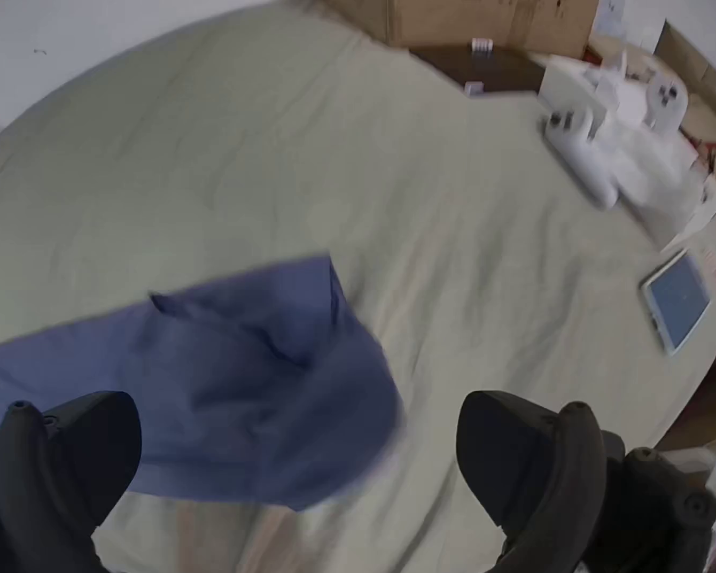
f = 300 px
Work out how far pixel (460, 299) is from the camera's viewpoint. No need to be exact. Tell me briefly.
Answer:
Maybe 21 centimetres.
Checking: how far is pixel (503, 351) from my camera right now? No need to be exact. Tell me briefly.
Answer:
19 centimetres from the camera.
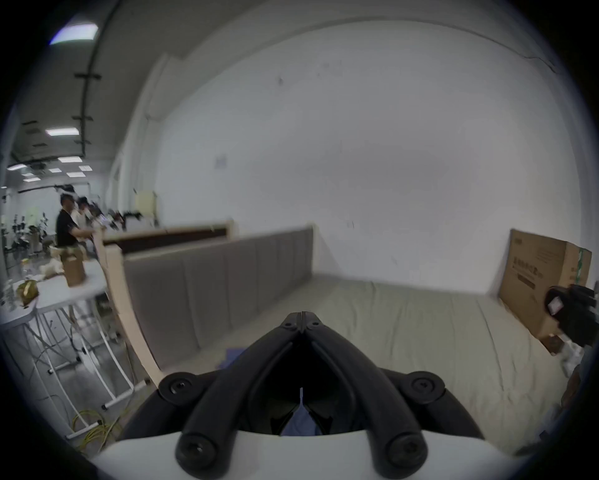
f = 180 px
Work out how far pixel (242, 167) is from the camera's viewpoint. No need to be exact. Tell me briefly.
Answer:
Maybe 156 centimetres.
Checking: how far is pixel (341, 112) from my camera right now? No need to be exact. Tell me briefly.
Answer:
111 centimetres from the camera.
